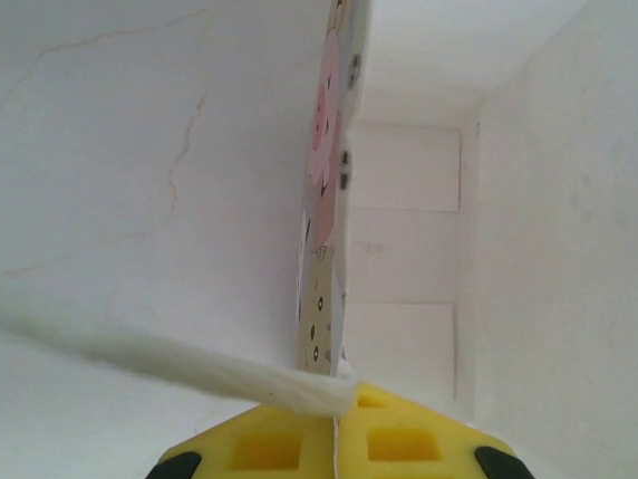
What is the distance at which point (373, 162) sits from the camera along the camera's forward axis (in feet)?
1.094

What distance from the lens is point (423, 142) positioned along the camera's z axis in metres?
0.334

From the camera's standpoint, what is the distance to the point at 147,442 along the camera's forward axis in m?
0.316

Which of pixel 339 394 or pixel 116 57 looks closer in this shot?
pixel 339 394

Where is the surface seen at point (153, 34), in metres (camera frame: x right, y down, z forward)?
(-0.126, -0.157, 0.337)

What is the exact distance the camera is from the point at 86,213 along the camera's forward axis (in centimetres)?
32.5

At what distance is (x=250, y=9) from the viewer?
1.117ft

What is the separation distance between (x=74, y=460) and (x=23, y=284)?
131 millimetres

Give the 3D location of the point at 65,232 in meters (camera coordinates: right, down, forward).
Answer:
(-0.186, -0.005, 0.324)

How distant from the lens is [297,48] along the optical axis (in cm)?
34.0

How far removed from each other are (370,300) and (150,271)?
0.539 ft

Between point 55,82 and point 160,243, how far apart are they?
14.6 cm

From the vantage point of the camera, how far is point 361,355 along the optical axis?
324 mm

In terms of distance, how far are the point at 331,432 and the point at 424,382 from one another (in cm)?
27.4

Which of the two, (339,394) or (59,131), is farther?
(59,131)

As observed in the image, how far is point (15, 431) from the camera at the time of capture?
313 millimetres

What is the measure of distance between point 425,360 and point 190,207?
209mm

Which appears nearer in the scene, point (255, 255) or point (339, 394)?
point (339, 394)

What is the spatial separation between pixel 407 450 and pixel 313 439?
0.62 inches

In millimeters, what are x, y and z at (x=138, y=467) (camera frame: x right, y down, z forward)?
(-129, 163, 315)

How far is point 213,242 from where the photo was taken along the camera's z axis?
32.8cm
